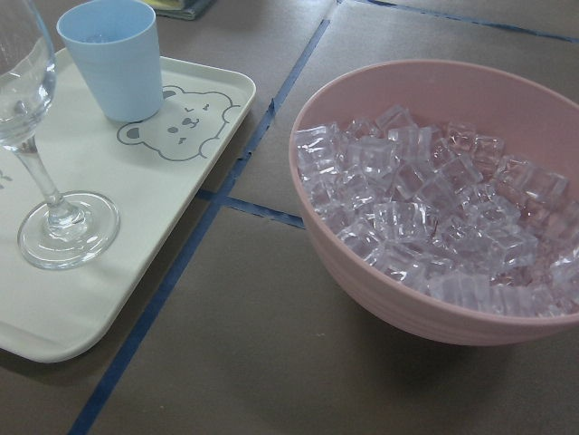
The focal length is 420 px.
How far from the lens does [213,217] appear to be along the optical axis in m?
0.323

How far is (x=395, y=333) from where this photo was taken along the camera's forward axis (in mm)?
268

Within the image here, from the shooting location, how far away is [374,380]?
9.80 inches

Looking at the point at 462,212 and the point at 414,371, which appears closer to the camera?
the point at 414,371

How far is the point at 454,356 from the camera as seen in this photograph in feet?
0.852

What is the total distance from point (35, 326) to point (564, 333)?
0.337 metres

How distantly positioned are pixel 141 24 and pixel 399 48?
0.948 feet

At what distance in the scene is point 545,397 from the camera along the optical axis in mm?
246

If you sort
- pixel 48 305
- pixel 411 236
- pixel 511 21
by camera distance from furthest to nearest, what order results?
pixel 511 21 > pixel 48 305 > pixel 411 236

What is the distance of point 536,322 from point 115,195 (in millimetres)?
294

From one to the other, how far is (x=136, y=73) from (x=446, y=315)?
30.7cm

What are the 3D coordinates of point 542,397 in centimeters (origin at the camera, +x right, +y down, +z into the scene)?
(14.8, 10.4, 24.6)

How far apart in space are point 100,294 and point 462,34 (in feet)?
1.638

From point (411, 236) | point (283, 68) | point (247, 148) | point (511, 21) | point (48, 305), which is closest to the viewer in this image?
point (411, 236)

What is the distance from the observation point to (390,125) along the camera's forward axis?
0.302m

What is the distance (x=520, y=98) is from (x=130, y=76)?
30.0cm

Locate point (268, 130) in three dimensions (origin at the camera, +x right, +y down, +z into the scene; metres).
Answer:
(-0.020, -0.083, 0.391)

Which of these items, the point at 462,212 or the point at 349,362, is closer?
the point at 349,362

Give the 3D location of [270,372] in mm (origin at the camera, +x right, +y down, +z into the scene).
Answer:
(-11, 91, 250)

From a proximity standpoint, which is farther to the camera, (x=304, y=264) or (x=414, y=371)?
(x=304, y=264)

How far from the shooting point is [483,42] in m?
0.509

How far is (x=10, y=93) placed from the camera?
0.214 m

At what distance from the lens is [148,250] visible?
287 mm
